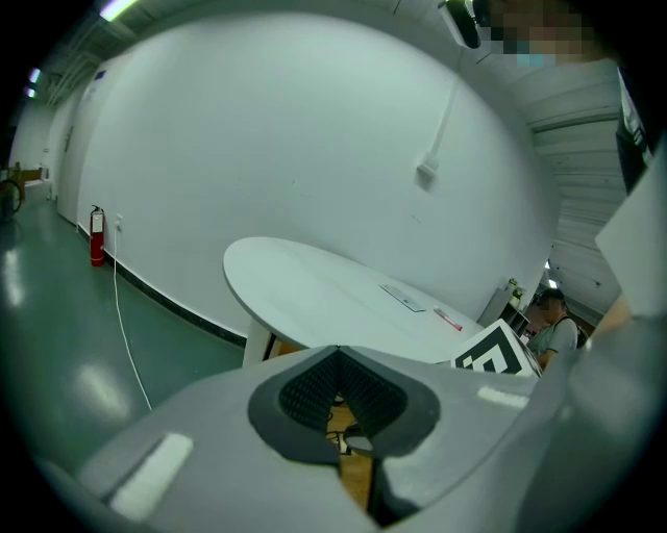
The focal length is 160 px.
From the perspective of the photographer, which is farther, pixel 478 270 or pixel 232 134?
pixel 478 270

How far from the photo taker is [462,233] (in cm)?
73.5

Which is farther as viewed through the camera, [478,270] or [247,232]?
[478,270]

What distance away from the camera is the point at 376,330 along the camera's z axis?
221mm

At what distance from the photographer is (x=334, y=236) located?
0.691m

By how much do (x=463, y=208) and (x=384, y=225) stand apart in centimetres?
49.6

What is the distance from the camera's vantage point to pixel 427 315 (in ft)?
1.328

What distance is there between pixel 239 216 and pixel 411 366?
784mm

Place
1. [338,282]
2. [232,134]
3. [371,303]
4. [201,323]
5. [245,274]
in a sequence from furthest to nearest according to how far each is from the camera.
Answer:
[201,323], [232,134], [338,282], [371,303], [245,274]

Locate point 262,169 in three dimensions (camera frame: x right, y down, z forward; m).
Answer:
(-0.314, -0.428, 0.580)

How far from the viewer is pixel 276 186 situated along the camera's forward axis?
609 millimetres

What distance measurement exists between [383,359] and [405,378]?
24 mm

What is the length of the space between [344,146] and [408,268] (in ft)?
2.138

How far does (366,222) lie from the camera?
684 mm

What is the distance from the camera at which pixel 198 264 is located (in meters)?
0.672

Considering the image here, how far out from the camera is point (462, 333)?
0.380m

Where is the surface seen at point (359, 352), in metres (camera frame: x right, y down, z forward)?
(0.016, 0.056, 0.096)
